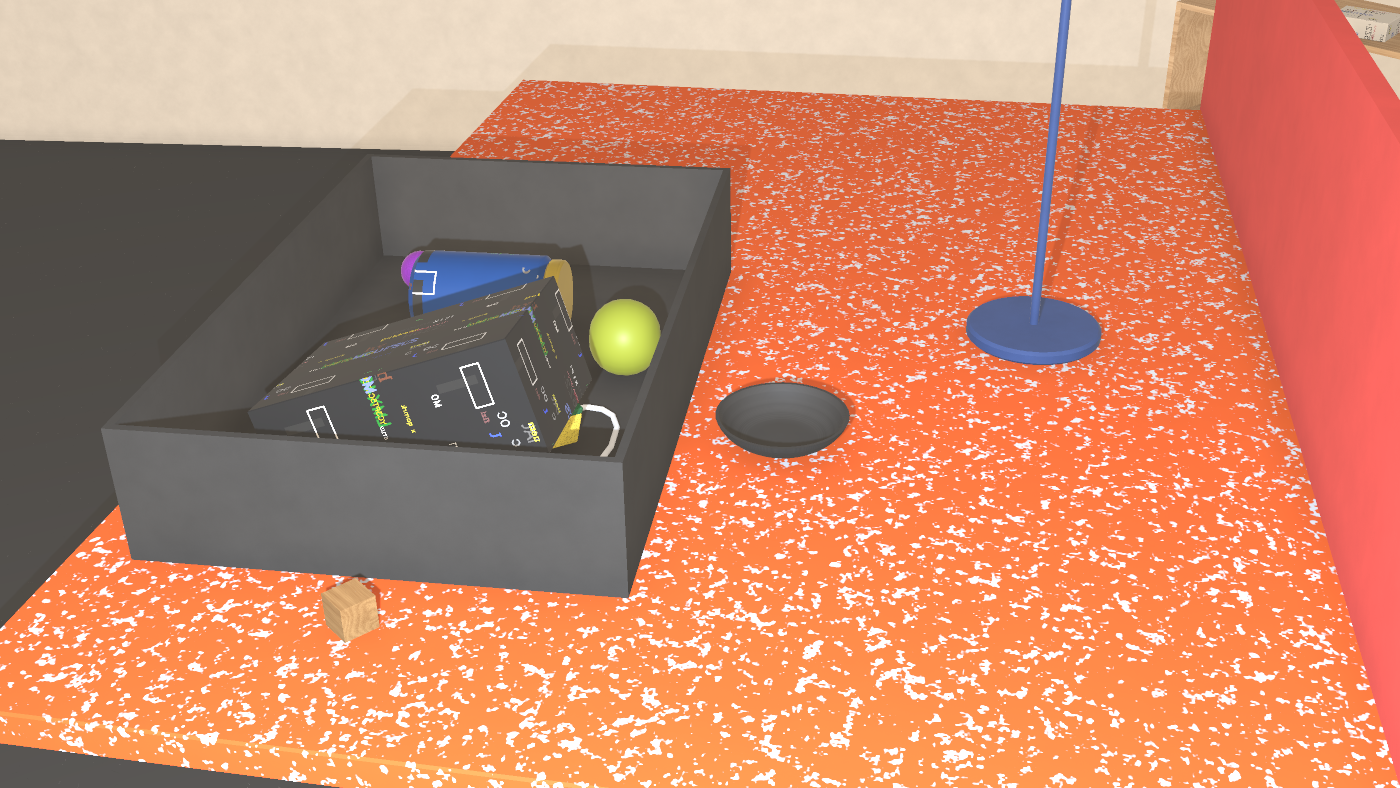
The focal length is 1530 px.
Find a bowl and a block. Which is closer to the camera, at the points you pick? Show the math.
Bowl: pixel (782, 419), depth ~ 138.3 cm
Block: pixel (350, 610), depth ~ 110.6 cm
Compare the depths: 110.6 < 138.3
Closer to the camera: block
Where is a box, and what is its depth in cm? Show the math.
Position in the image: (442, 378)
Opposite edges: (301, 436), (582, 355)
Size in pixels = sqrt((582 - 301)**2 + (436 - 355)**2) = 292 px
Real size ~ 23.9 cm
Distance = focal length * real size / size in pixels = 1530 * 23.9 / 292 = 125.2 cm
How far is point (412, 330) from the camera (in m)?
1.261
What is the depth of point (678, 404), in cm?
135.0
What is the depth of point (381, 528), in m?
1.159
